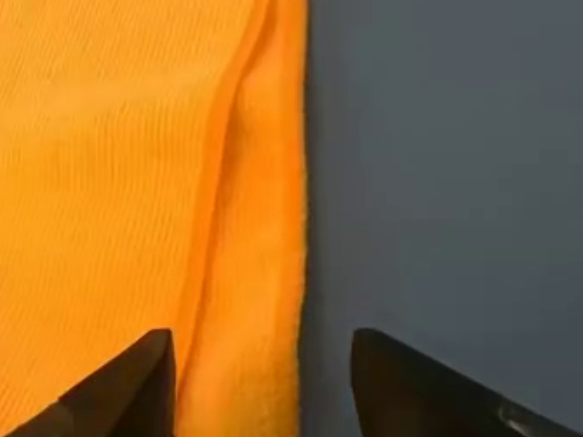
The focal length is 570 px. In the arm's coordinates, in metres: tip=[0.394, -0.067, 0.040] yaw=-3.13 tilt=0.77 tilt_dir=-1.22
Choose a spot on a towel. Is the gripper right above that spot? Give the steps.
Towel: at (33, 202)
Spot straight below the gripper: (289, 379)
Gap right in the image ~ -0.067 m
Gap up in the image ~ 0.051 m
Image right, in the arm's axes = (cos(yaw), sin(yaw)) = (cos(-3.13), sin(-3.13)) = (-1.000, -0.012)
Image up, in the arm's axes = (-sin(yaw), cos(yaw)) = (0.012, -1.000)
Move = gap right * image right + gap up * image up = -0.067 * (-1.000, -0.012) + 0.051 * (0.012, -1.000) = (0.068, -0.050) m
New position = tip + move = (0.394, -0.067) + (0.068, -0.050) = (0.462, -0.117) m
Length of the move = sqrt(0.068**2 + (-0.050)**2) = 0.084 m
Lined up (within 0.02 m)? 0.084 >= 0.02, so no
